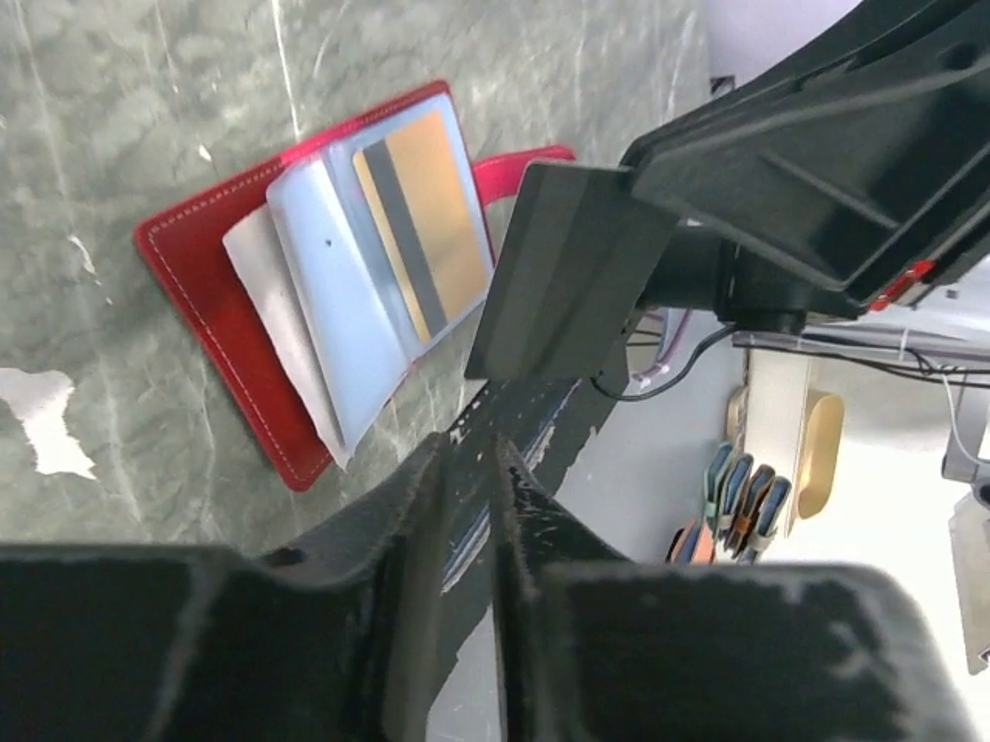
How far does the orange-gold credit card extend at its longest (cm)? No need to be exact.
9 centimetres.
What's the depth to the red card holder (cm)? No need to be exact.
18 centimetres.
